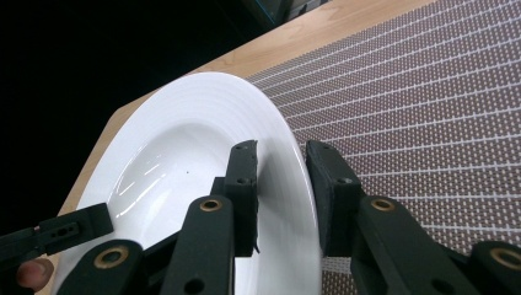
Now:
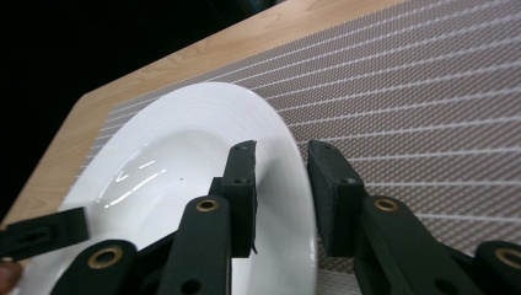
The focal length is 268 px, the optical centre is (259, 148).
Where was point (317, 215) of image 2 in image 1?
on the gripper
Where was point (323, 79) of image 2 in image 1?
[348, 81]
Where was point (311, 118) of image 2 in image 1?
[339, 117]
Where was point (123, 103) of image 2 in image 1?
hidden
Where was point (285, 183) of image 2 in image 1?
moved
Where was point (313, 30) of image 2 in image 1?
[336, 37]
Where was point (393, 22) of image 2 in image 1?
[412, 27]
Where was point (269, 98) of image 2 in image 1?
[298, 102]
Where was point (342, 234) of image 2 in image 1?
on the gripper
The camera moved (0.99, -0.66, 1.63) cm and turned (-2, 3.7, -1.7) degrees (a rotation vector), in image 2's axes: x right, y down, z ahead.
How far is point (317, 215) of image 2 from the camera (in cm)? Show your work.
In image 1: it moves with the camera, so can't triangulate
Depth by eye ≈ 8.2 cm
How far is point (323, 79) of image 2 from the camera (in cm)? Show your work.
In image 1: (348, 81)
Lens distortion: small
Without the rotation = (348, 81) rotated by (2, -3.7, 1.7) degrees = (332, 75)
Parallax in x = 332 - 323 = 9 px, too small to triangulate
Depth by eye ≈ 16.2 cm
